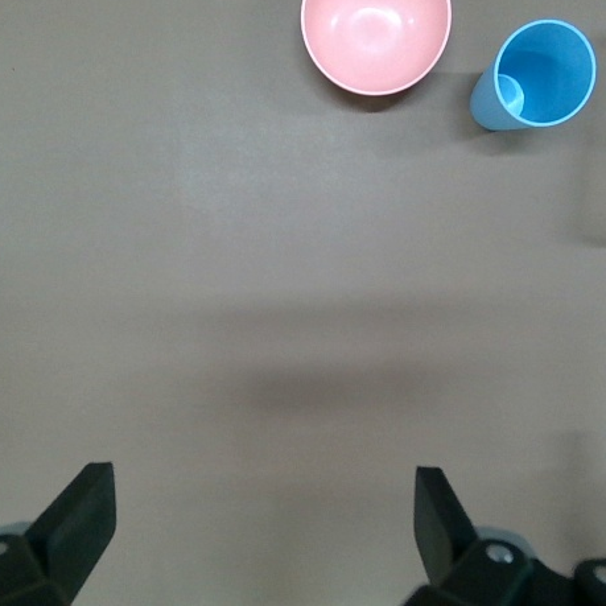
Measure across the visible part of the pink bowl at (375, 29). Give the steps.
True span ~ 13.3 cm
Edge pixels: (303, 34), (449, 34)
Span in pixels = 449 - 303 = 146 px
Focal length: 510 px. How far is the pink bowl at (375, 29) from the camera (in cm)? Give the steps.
Distance = focal length * true span / span in pixels = 510 * 13.3 / 146 = 46.5 cm
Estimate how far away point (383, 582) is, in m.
0.596
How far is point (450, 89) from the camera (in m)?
0.515
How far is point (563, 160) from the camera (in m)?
0.526
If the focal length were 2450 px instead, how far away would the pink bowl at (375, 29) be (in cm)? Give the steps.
Distance = focal length * true span / span in pixels = 2450 * 13.3 / 146 = 223.2 cm
